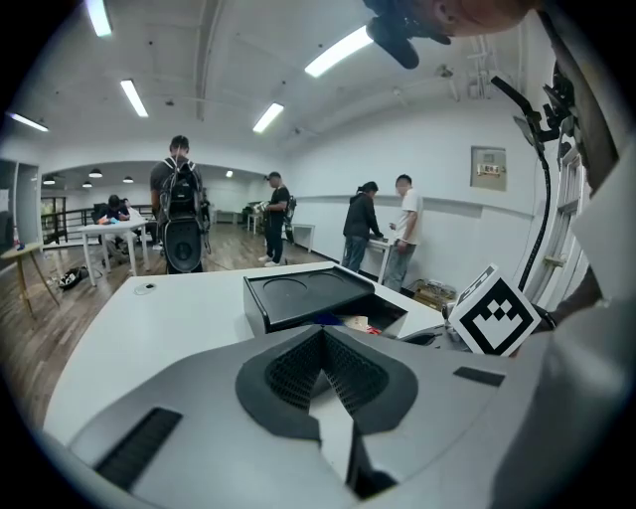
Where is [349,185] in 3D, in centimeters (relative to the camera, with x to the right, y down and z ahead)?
(58.3, -136.0, 285.2)

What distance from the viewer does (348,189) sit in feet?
9.46

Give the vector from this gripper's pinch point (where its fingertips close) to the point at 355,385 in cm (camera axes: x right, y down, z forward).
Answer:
(1.1, 2.0, -4.4)

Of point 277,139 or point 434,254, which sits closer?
point 434,254

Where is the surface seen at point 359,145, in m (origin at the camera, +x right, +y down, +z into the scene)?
(0.767, -2.117, 2.553)

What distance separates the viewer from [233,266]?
229.5cm

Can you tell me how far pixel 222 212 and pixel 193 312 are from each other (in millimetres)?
5810

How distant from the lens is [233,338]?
219 mm

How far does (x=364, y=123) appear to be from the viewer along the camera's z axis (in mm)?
2381

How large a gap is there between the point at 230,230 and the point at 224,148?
2.79 meters

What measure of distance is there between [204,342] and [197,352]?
23 mm

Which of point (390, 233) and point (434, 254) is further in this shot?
point (390, 233)

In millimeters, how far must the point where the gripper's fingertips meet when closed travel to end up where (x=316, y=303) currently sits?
137

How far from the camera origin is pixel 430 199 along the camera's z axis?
1.81 m

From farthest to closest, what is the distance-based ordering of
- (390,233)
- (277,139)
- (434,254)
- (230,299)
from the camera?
(277,139) → (390,233) → (434,254) → (230,299)

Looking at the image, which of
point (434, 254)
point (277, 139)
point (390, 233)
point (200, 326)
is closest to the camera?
point (200, 326)

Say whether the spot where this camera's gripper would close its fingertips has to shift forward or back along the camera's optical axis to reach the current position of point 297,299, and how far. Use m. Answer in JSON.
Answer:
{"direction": "forward", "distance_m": 0.139}

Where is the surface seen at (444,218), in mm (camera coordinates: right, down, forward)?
(1716, -479, 1704)

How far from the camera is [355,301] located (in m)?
0.28

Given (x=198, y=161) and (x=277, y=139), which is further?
(x=277, y=139)

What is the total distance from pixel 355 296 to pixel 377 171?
9.041 feet

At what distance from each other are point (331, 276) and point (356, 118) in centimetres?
362.7

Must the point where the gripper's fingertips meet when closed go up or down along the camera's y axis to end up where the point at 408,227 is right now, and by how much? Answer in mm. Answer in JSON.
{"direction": "up", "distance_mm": 324}

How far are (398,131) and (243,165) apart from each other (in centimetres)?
396.6

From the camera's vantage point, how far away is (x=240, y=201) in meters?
4.98

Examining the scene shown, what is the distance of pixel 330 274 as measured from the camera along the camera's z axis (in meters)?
0.38

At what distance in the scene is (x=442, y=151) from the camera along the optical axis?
1.54 m
